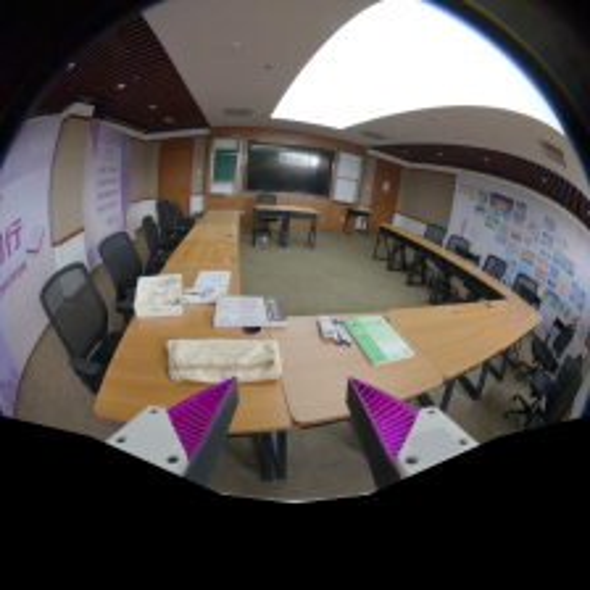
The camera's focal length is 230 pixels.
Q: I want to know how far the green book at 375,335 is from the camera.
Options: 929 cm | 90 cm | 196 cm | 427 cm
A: 90 cm
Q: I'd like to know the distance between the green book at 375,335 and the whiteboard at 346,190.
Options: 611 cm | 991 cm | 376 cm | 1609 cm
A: 611 cm
